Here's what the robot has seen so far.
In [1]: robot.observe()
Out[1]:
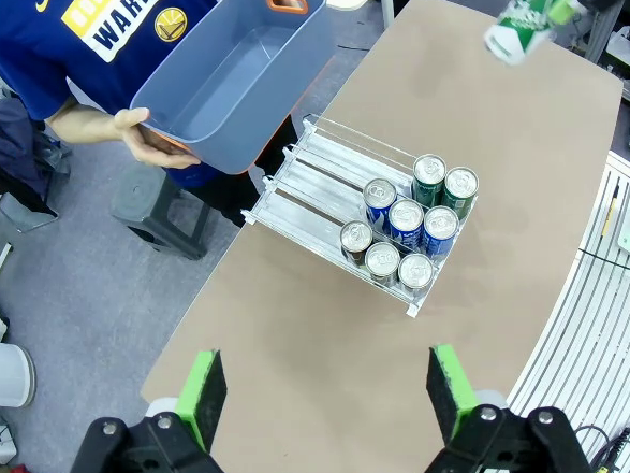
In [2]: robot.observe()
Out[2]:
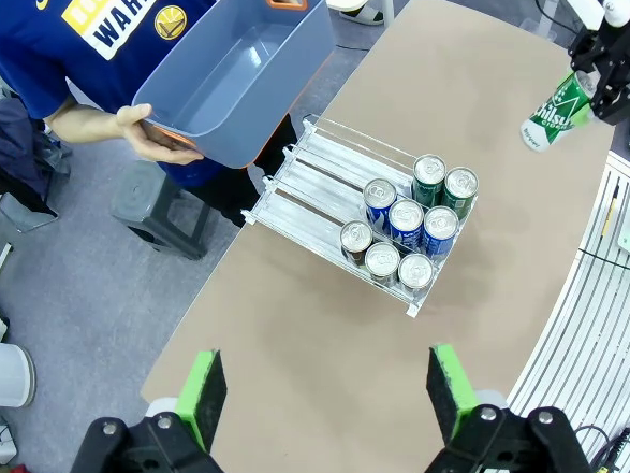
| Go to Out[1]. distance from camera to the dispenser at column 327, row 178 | 75.6cm |
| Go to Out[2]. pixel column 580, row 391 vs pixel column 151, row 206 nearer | Pixel column 580, row 391 |
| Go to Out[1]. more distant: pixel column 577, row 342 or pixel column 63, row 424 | Pixel column 63, row 424 |
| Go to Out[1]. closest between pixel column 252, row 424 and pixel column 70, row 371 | Pixel column 252, row 424 |
